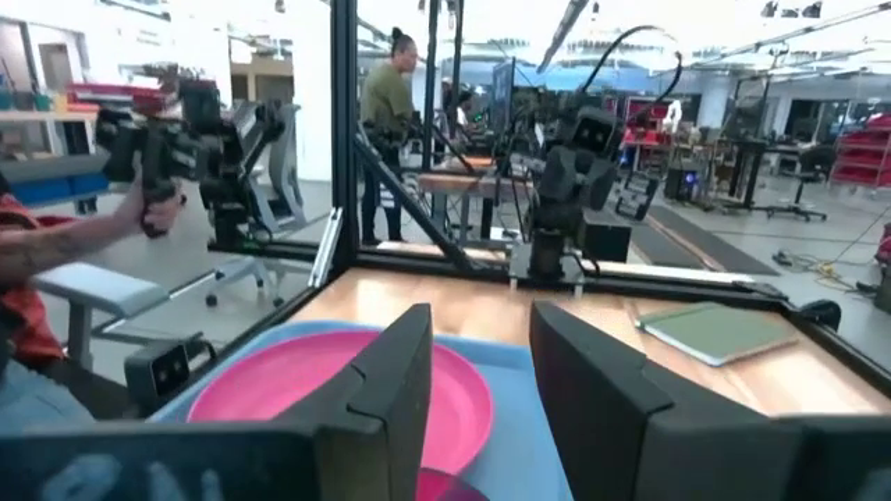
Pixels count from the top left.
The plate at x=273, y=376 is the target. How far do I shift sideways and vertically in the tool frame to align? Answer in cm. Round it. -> Left by 18 cm and down by 21 cm.
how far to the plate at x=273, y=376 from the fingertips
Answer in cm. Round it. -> 38 cm.
